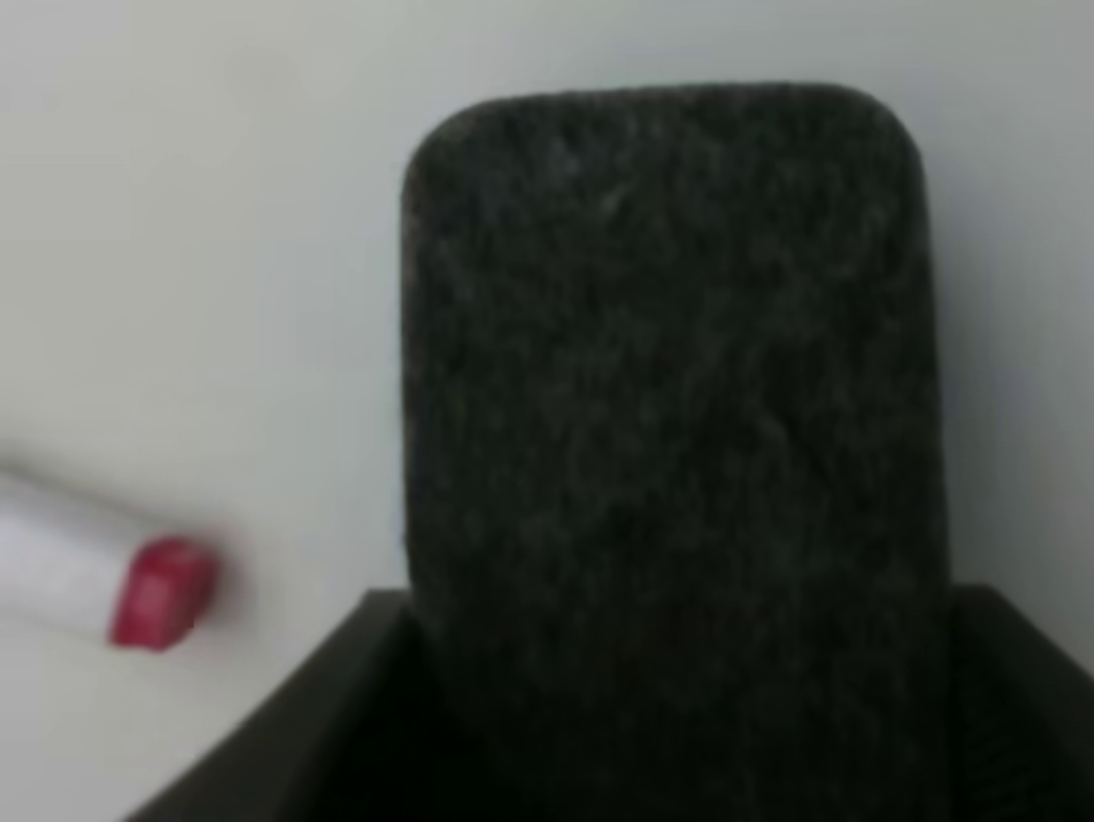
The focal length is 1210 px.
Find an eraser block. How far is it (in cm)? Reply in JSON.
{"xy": [667, 378], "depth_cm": 11.0}
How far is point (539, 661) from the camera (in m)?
0.110
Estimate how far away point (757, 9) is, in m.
0.144
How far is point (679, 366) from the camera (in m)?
0.110
